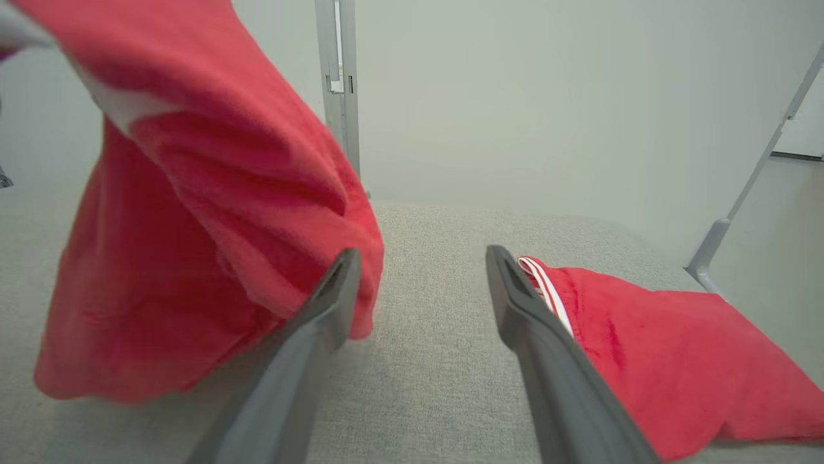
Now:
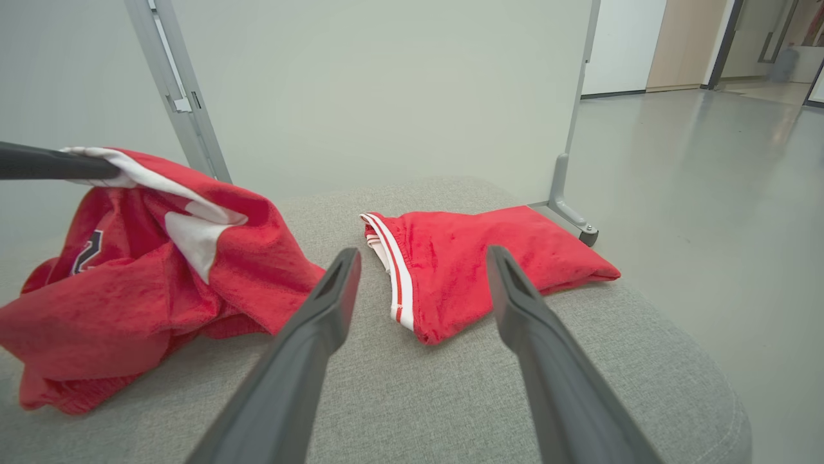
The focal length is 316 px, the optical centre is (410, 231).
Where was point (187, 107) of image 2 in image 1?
[340, 88]
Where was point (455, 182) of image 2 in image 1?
[611, 233]
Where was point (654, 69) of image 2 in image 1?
out of view
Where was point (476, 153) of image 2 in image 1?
[618, 195]
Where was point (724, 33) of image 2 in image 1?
out of view
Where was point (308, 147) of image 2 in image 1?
[438, 149]
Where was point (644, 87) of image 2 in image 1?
[818, 154]
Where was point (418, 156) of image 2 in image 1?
[550, 184]
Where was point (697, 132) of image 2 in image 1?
out of view
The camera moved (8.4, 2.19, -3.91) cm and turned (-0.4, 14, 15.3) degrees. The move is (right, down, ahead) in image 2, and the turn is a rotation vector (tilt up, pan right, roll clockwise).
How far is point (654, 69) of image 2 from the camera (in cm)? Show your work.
In image 1: out of view, so can't triangulate
Depth by eye ≈ 320.6 cm
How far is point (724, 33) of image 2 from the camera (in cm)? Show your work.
In image 1: out of view, so can't triangulate
Depth by eye ≈ 318.8 cm
